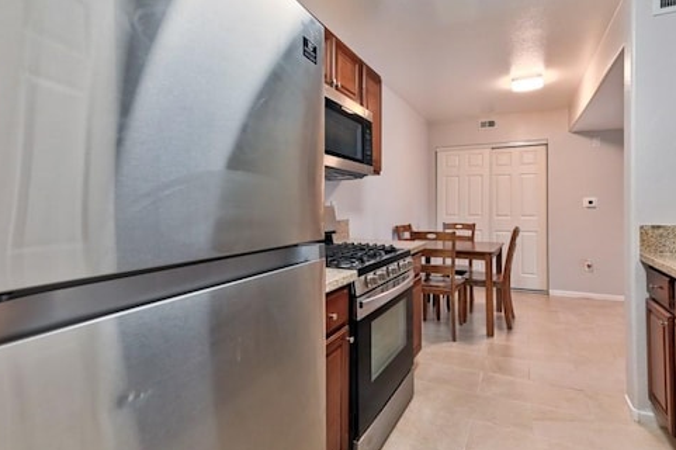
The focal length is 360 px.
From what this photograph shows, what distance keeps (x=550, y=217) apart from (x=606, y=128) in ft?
4.17

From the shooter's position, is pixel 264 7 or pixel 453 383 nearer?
pixel 264 7

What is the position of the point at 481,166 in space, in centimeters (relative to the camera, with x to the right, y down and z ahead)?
(207, -84, 501)

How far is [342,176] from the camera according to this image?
2.62 metres

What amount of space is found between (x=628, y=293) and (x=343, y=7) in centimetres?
244

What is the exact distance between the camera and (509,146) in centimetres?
481

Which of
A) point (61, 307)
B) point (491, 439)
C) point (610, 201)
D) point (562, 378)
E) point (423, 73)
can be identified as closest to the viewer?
point (61, 307)

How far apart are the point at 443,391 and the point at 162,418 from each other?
2.06 meters

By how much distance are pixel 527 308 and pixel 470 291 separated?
0.81 metres

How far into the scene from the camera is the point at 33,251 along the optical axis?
0.50 m

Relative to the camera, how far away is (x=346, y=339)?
1.50m

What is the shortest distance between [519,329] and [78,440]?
3600 mm

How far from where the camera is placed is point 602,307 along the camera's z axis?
158 inches

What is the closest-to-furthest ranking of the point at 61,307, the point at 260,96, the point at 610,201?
1. the point at 61,307
2. the point at 260,96
3. the point at 610,201

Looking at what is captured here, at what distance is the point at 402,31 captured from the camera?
8.28 feet

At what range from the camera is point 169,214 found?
66 cm

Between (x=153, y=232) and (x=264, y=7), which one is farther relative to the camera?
(x=264, y=7)

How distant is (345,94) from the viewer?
2.19 m

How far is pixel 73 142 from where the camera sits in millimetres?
525

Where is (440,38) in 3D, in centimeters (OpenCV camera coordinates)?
(79, -141, 262)

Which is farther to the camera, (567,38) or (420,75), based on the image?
(420,75)

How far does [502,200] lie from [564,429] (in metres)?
3.51

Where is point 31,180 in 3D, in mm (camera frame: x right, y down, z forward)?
(-385, -58, 489)
